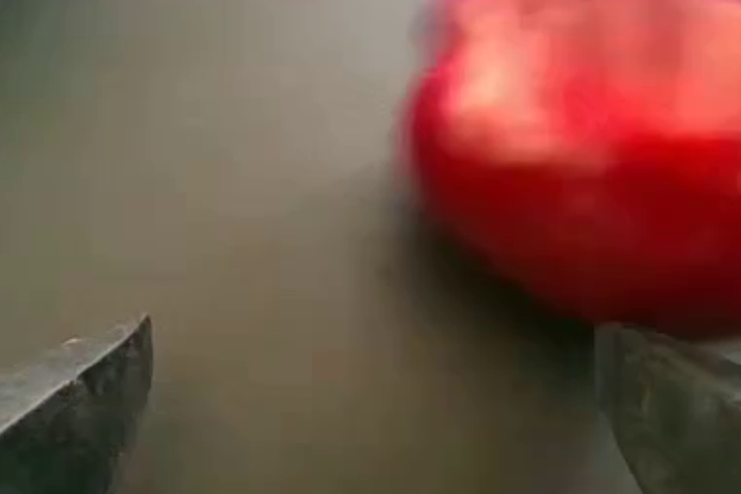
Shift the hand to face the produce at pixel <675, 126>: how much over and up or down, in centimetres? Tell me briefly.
3.9 cm to the right and 4.0 cm up.
